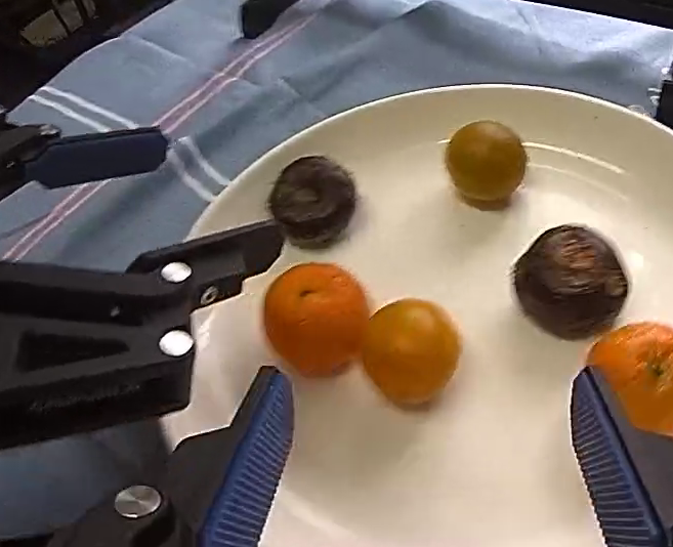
How far back is pixel (225, 111) relative to pixel (170, 429), as seen by the camera? Reply in plain English. Answer: Pixel (225, 111) is farther by 16.5 cm.
How far is pixel (170, 429) away from pixel (84, 380)? Reply in plain English. Answer: Close to 9.8 cm.
i need the depth for pixel (66, 102)
Reply in plain English. Answer: I'd say 46.3 cm.
